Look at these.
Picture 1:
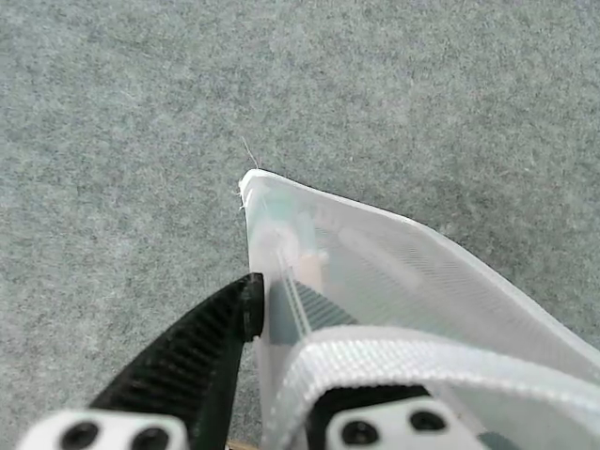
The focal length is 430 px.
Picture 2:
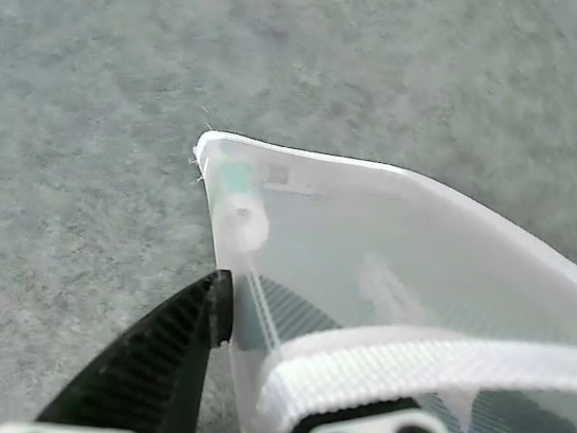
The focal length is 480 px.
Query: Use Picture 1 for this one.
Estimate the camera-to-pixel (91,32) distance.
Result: ~0.256 m
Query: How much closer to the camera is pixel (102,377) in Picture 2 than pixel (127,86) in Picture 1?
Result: 0.169 m
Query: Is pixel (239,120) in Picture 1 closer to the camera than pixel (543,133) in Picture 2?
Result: Yes
